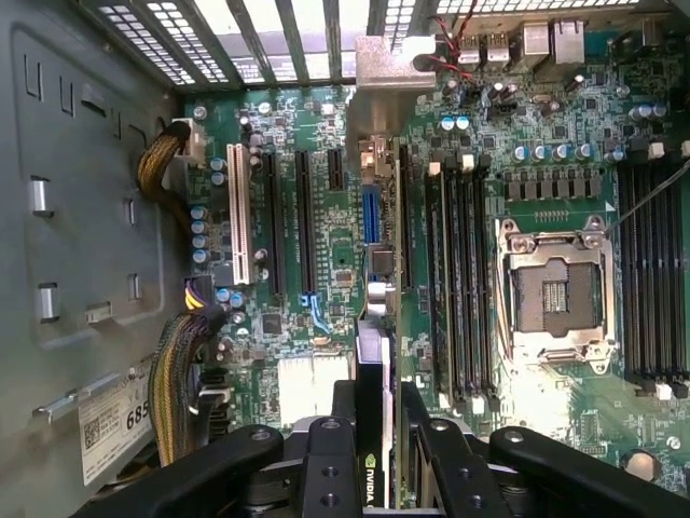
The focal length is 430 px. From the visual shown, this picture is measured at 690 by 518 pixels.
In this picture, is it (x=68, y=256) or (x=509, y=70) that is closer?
(x=68, y=256)

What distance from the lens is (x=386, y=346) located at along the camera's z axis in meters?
0.155

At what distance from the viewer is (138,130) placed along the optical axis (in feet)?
0.742

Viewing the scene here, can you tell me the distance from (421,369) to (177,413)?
148 millimetres

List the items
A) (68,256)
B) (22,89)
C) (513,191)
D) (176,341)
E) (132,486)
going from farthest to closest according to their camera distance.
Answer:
1. (513,191)
2. (176,341)
3. (68,256)
4. (22,89)
5. (132,486)

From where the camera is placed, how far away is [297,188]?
0.883 ft

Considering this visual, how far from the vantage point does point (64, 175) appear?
16.5cm

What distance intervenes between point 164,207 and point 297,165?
3.25 inches

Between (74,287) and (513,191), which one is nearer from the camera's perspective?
(74,287)

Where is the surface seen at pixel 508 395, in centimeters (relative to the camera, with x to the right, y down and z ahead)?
(10.5, 8.5, 27.3)

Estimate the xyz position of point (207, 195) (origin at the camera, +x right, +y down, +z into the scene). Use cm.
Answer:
(-8.7, -4.3, 26.9)

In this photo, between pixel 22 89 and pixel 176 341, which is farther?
pixel 176 341

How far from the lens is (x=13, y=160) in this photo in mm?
140

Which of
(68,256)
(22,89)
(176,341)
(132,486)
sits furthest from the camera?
(176,341)

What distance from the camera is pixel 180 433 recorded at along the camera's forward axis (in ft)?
0.652

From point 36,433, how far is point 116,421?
5.2cm

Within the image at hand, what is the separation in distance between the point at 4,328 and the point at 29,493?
5.8 centimetres

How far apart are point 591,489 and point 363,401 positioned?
0.076m

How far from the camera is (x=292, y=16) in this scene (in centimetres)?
19.4

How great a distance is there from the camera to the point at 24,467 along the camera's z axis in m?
0.141

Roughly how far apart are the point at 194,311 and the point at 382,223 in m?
0.124

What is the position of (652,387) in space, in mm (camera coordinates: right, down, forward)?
(186, 75, 255)

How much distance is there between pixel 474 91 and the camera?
252mm
